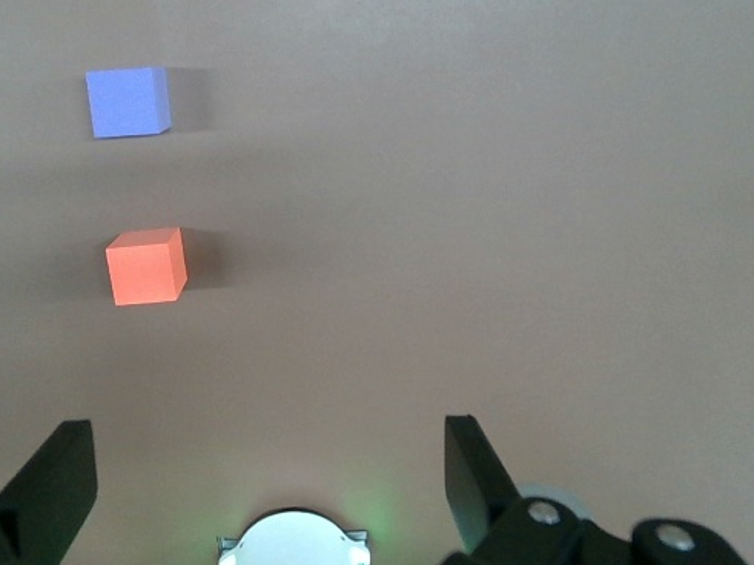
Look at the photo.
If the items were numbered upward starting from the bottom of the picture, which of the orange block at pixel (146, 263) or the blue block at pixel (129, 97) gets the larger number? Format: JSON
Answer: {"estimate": "the blue block"}
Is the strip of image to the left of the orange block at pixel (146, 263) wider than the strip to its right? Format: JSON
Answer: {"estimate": "no"}
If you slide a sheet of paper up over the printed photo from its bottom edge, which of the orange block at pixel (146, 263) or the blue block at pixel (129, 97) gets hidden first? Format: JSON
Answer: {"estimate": "the orange block"}
